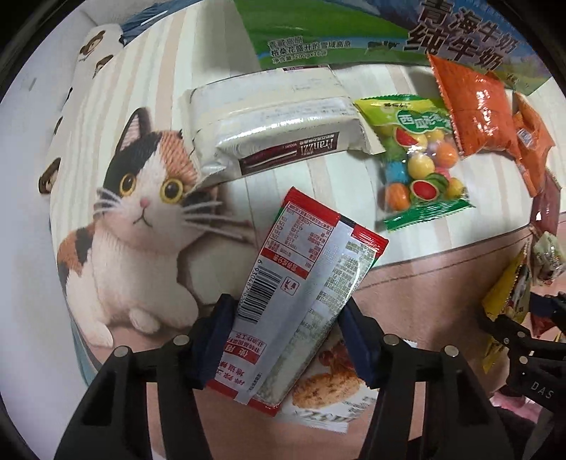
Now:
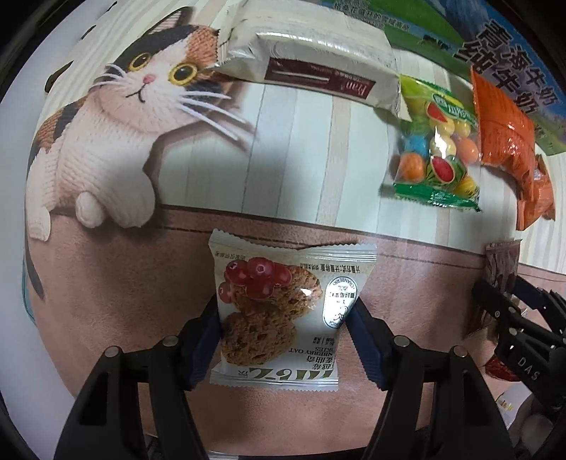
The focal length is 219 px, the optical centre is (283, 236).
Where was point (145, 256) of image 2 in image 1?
hidden
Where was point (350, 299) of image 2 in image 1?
hidden
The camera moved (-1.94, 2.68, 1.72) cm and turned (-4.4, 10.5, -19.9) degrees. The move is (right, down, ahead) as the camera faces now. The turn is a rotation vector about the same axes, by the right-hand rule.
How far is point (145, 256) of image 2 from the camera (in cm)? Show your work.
In image 1: hidden, so can't triangulate
Estimated depth ≈ 10.1 cm
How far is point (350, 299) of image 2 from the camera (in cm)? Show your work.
In image 1: hidden, so can't triangulate
Estimated depth ≈ 10.0 cm
